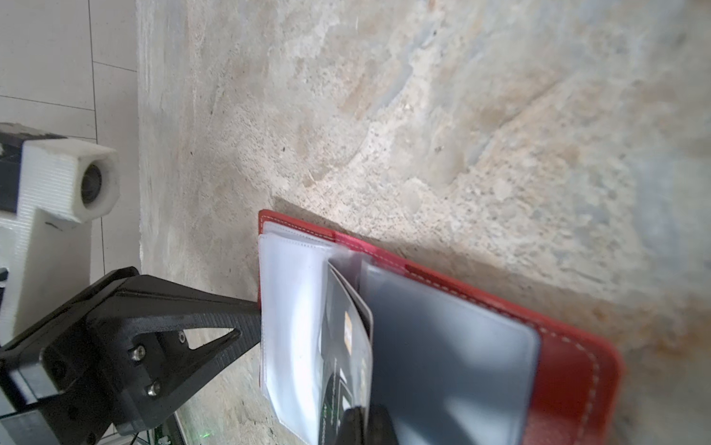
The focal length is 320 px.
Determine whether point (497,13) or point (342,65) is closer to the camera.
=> point (497,13)
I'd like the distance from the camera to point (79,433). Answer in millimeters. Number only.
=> 149
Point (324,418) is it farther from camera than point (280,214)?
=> nope
